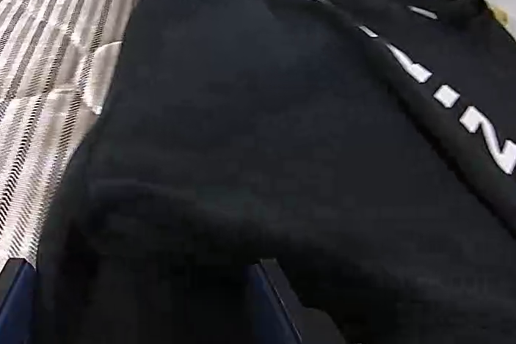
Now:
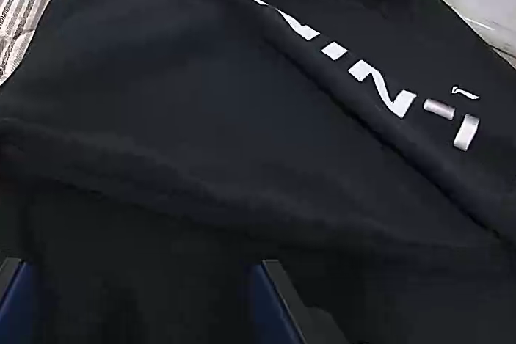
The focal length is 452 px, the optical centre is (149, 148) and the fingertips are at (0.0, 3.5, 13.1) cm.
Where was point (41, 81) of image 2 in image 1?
[151, 122]
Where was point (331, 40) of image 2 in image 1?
[442, 83]
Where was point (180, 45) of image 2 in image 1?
[300, 80]
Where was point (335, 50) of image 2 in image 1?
[447, 94]
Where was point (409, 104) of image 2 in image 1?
out of view
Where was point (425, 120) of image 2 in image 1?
out of view
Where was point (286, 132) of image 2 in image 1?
[413, 195]
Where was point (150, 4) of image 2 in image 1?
[256, 23]
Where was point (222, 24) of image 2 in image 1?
[334, 55]
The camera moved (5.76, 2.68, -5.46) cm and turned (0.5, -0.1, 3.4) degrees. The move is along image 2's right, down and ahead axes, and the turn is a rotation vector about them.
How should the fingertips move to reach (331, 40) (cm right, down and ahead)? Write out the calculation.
In image 1: (442, 83)
Lens distortion: too large to triangulate
Depth by eye ≈ 31.3 cm
Right of the camera ≈ 13.7 cm
Down from the camera ≈ -8.1 cm
Offset = (right, down, depth) - fingertips = (13.7, -8.1, 31.3) - (0.0, 3.5, 13.1) = (13.7, -11.6, 18.2) cm
Between the fingers? no
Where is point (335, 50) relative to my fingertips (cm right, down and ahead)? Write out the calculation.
In image 1: (447, 94)
Lens distortion: too large to triangulate
Depth by eye ≈ 30.5 cm
Right of the camera ≈ 13.6 cm
Down from the camera ≈ -7.2 cm
Offset = (right, down, depth) - fingertips = (13.6, -7.2, 30.5) - (0.0, 3.5, 13.1) = (13.6, -10.7, 17.4) cm
Between the fingers? no
